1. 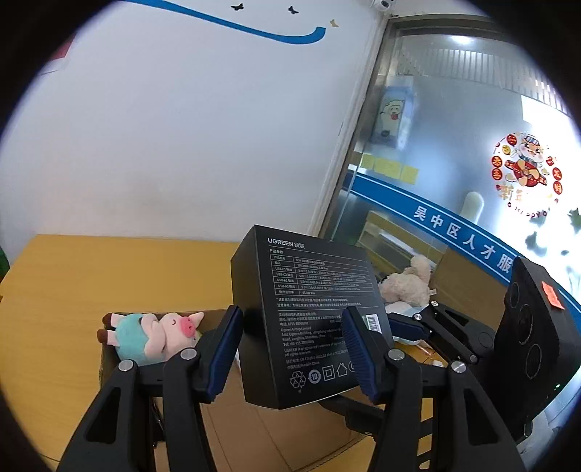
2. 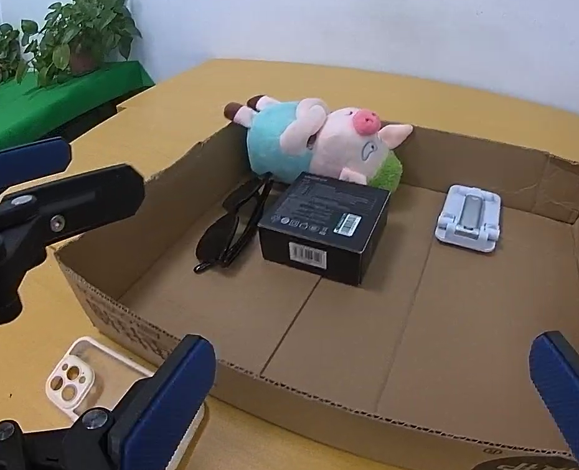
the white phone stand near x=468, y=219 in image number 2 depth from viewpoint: 358 mm
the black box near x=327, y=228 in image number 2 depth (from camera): 332 mm
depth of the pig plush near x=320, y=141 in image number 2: 387 mm
